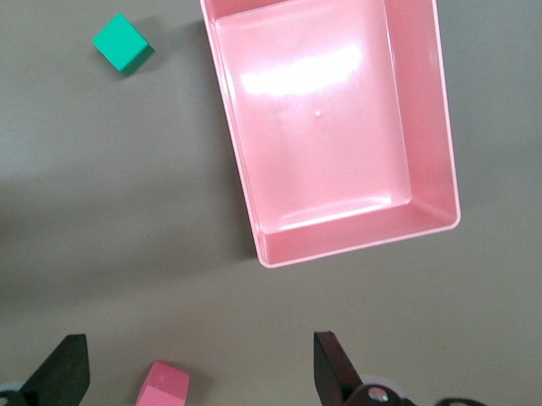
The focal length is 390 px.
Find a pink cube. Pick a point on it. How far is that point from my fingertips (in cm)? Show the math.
Where the fingertips would meet: pixel (201, 339), depth ≈ 16.4 cm
Pink cube: pixel (162, 396), depth ≈ 54.3 cm
Forward = object depth − fingertip depth = 54.3 − 16.4 = 37.9 cm
Right of the fingertips ≈ -8.1 cm
Down from the fingertips ≈ 22.1 cm
Total distance = √(forward² + right² + down²) = √(37.9² + (-8.1)² + 22.1²) = 44.6 cm
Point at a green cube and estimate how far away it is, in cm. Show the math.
Location: (123, 44)
Opposite edges: (107, 61), (137, 30)
Apparent span = √((137 − 107)² + (61 − 30)²) = 43 px
Real span ≈ 5.1 cm
Depth = focal length × real span / apparent span = 390 × 5.1 / 43 = 46.3 cm
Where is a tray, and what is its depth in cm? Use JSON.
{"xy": [239, 157], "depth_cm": 44.6}
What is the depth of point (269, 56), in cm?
50.3
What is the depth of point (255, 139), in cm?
52.6
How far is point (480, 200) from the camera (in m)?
0.539
